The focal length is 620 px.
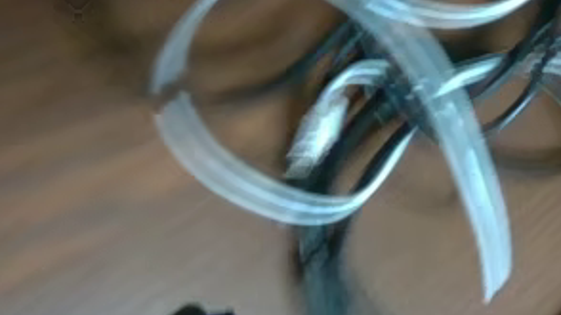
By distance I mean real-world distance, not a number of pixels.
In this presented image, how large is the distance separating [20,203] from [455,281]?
0.527 feet

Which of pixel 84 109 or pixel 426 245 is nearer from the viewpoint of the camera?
pixel 84 109

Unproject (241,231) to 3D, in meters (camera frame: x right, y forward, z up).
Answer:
(-0.012, 0.229, -0.026)

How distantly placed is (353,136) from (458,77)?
5.7 centimetres

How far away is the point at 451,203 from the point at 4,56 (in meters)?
0.17

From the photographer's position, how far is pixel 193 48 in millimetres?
228

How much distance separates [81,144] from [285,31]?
0.265 feet

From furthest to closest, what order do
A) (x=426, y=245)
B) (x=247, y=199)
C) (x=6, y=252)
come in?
(x=426, y=245) → (x=247, y=199) → (x=6, y=252)

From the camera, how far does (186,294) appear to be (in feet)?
0.73

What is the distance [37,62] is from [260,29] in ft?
0.24

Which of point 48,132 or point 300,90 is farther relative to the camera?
point 300,90

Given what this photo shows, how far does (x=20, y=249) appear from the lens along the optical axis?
209 mm

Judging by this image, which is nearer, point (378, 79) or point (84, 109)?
point (84, 109)

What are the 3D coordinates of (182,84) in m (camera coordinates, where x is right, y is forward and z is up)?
(-0.033, 0.226, 0.025)

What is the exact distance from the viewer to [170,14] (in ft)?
0.74

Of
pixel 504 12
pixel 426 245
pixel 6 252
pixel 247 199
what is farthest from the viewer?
pixel 504 12

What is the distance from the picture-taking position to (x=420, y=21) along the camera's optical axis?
0.842ft

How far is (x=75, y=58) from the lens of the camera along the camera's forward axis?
0.22 metres

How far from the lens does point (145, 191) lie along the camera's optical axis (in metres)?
0.22

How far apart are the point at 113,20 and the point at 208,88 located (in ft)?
0.12

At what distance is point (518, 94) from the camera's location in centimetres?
27.0

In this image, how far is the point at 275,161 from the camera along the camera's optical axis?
234 mm

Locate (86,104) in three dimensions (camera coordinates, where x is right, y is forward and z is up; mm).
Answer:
(-61, 217, 18)
